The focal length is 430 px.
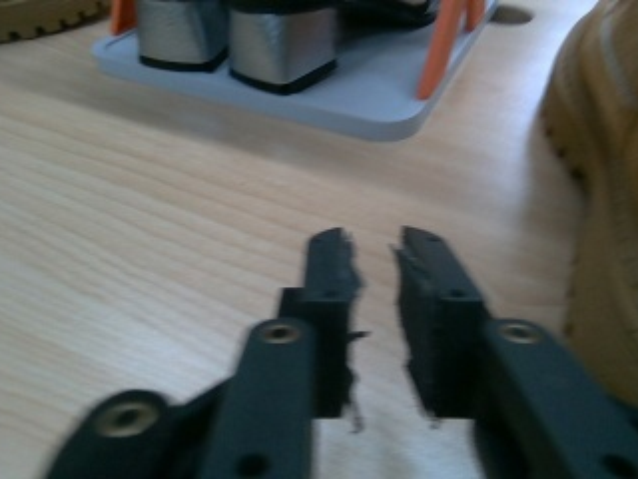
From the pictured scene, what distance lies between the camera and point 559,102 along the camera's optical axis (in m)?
0.210

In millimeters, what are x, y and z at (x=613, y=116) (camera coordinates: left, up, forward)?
(-94, 39, 134)

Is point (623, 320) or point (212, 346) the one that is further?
point (212, 346)

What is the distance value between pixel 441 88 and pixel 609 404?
0.236 metres

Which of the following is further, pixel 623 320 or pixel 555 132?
pixel 555 132

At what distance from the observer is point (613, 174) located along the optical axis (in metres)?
0.138

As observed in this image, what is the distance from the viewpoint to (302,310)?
7.6 cm

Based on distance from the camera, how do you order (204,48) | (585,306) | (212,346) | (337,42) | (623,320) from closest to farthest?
(623,320) < (585,306) < (212,346) < (204,48) < (337,42)

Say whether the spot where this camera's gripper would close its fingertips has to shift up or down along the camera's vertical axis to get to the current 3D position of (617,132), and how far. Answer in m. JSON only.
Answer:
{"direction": "up", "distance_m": 0.040}

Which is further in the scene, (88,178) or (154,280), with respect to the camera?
(88,178)

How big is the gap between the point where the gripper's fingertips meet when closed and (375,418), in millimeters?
53

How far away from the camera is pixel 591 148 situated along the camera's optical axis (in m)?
0.177

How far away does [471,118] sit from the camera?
0.803 feet

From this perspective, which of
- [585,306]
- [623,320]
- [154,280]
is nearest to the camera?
[623,320]

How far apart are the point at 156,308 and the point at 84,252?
4.8cm

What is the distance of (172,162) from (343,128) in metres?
0.093

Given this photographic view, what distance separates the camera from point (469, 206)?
0.195m

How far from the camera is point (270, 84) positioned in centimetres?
24.6

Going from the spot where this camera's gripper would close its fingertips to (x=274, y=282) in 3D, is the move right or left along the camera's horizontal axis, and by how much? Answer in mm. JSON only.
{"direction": "left", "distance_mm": 31}

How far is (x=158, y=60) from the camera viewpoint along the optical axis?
0.275 metres

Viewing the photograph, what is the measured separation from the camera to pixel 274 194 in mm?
207

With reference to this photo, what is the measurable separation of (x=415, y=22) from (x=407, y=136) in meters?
0.128

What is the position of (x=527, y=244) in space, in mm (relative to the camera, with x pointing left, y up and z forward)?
(-87, -2, 178)

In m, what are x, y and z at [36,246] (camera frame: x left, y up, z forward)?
(0.122, -0.003, 0.191)

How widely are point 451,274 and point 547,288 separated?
0.101 meters

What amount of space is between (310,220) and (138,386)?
0.306 ft

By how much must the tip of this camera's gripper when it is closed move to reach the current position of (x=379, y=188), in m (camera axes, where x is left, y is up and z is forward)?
(-0.016, 0.031, 0.094)
